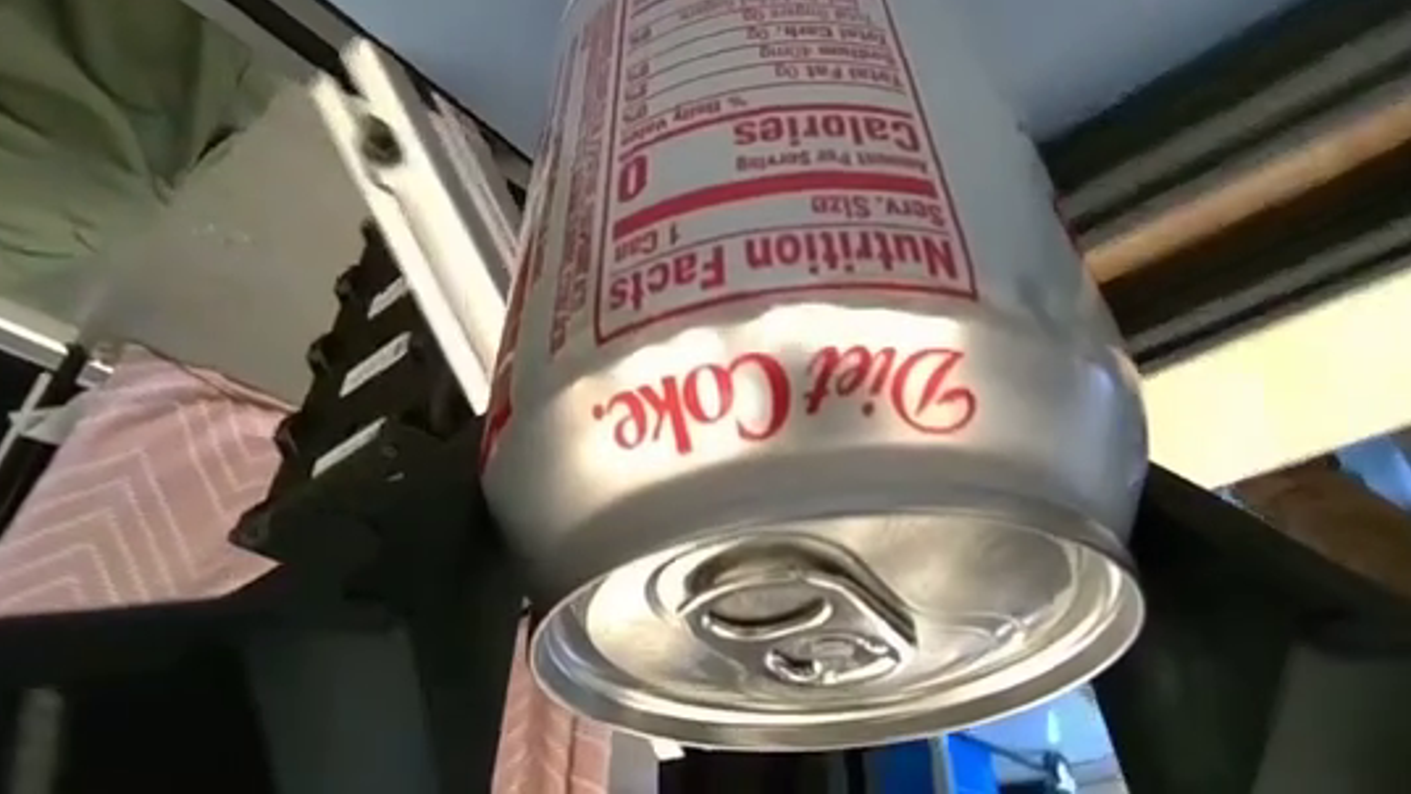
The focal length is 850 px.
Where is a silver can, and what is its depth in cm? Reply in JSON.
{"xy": [813, 443], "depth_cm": 6.9}
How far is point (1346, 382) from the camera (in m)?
0.172
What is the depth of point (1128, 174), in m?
0.158
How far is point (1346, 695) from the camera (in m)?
0.067
